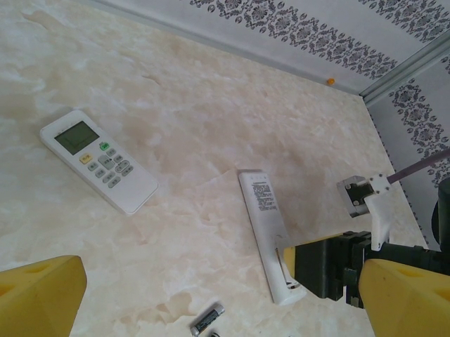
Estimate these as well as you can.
> In a swap of the grey-capped battery at [207, 322] and the white remote control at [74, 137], is the grey-capped battery at [207, 322]'s trip across the image toward the right or left?
left
> From the camera's perspective, should a hand pushing the white remote control sideways toward the gripper start on its right or left side?
left
